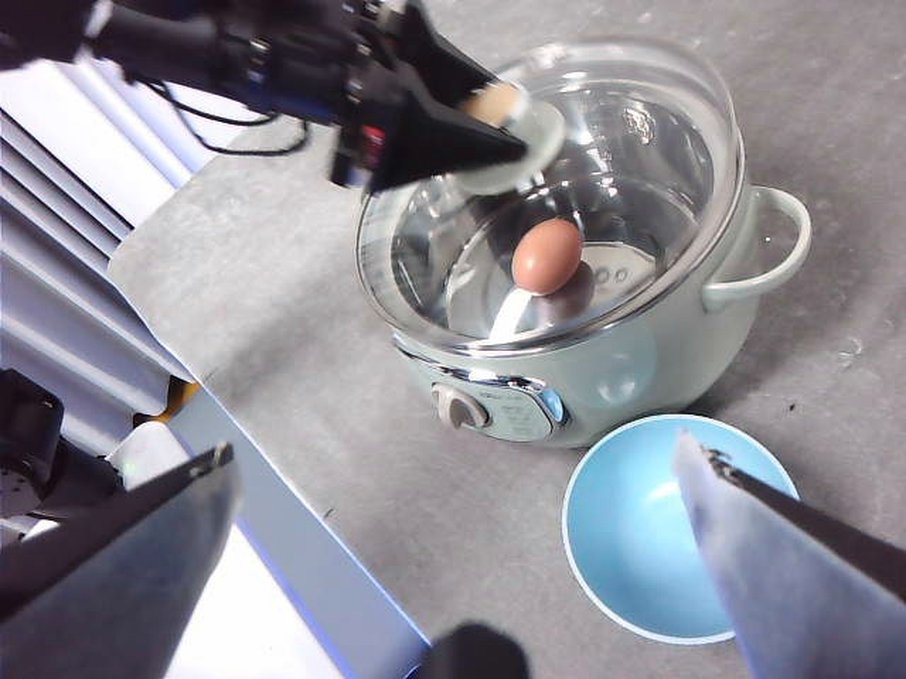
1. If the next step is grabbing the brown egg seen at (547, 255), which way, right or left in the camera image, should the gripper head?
Right.
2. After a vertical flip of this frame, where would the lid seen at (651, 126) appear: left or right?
Right.
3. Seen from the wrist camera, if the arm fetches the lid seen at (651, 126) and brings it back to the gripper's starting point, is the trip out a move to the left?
No.
